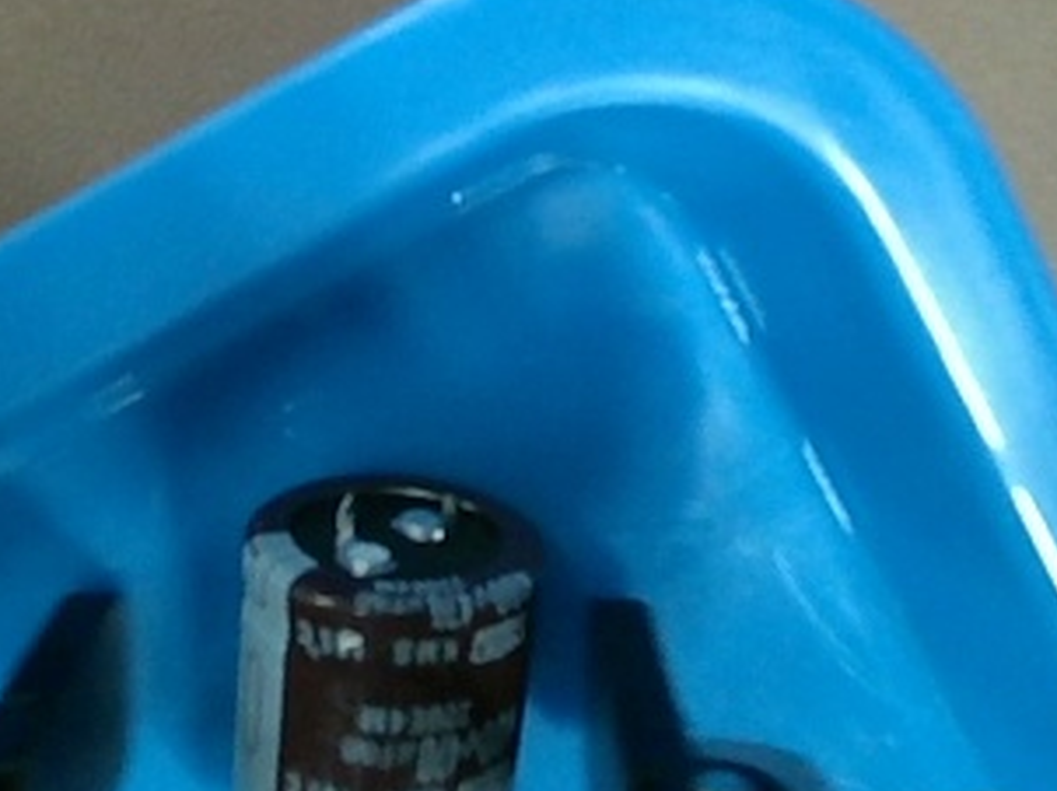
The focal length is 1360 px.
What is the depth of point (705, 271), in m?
0.148
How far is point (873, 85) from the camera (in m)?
0.114
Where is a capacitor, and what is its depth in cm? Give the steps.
Location: (383, 782)
Edges: (234, 741), (514, 753)
Size in pixels = sqrt((514 - 234)^2 + (753 - 741)^2) = 280 px
True size ≈ 2.7 cm
Depth = focal length * true size / size in pixels = 1360 * 2.7 / 280 = 13.1 cm
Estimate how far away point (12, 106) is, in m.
0.143
